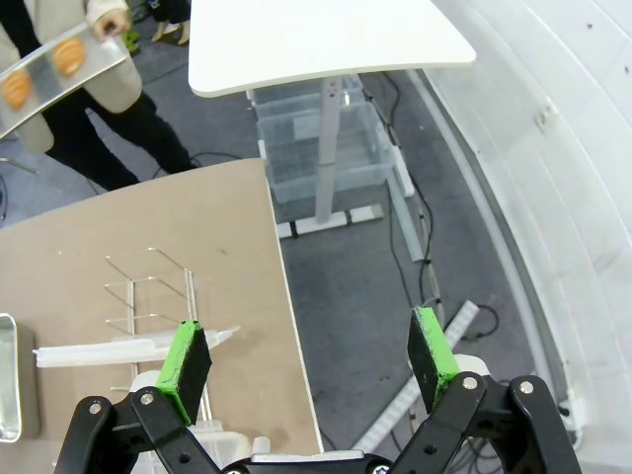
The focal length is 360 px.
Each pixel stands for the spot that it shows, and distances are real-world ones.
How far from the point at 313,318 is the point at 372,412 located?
41.2 centimetres

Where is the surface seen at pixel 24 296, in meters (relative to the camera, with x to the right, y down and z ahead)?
(-0.466, 0.085, 0.434)

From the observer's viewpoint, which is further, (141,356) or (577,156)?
(577,156)

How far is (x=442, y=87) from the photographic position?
1.700 metres

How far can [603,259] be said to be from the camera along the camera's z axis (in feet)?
2.922

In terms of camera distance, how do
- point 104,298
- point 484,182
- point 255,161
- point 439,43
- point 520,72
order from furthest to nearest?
1. point 484,182
2. point 520,72
3. point 439,43
4. point 255,161
5. point 104,298

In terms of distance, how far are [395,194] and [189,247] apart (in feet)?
3.890

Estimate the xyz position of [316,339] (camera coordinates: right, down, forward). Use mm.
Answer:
(-1, 350, 1294)

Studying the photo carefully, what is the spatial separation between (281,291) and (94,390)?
292mm

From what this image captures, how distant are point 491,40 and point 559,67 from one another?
402 mm

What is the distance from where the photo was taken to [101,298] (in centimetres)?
43.7

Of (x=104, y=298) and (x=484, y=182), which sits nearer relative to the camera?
(x=104, y=298)

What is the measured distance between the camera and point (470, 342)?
1286 millimetres

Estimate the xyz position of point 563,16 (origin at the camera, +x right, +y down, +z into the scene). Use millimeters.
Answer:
(768, -708, 763)

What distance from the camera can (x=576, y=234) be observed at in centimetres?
101.0

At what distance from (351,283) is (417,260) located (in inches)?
11.34

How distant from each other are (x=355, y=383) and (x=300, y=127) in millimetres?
1094

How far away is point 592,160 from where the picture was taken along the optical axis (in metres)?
0.865

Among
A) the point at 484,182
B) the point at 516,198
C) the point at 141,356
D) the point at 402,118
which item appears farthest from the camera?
the point at 402,118

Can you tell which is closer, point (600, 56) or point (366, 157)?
point (600, 56)

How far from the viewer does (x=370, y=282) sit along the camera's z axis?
1.381 meters

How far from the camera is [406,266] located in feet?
4.615

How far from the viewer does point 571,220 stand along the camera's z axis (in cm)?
102.6
